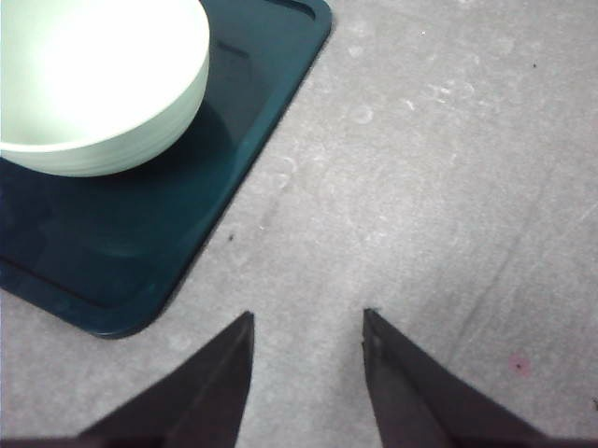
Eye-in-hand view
> What's the 3D distance the tray near (141,243) to point (180,185), in millimetres? A rough figure will do. Just the number.
40
> How much distance separates the camera from point (414,238), in millimetres? A rough figure will do. Just the number.
234
> depth from camera for the tray near (141,243)
In millimetres, please. A rough figure will do. Just the number.
226
